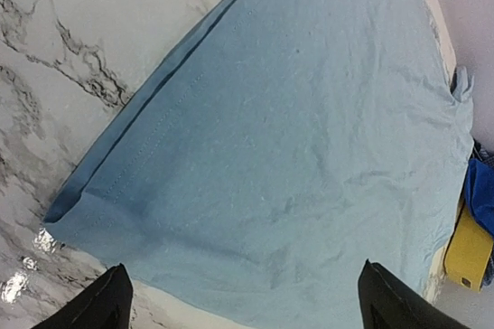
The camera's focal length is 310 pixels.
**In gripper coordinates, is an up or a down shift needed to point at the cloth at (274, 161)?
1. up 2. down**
2. down

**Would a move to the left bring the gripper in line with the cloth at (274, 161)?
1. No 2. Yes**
1. No

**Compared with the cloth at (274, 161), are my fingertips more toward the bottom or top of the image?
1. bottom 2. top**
1. bottom

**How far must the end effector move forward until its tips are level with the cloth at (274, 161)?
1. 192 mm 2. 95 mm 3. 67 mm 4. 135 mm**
4. 135 mm

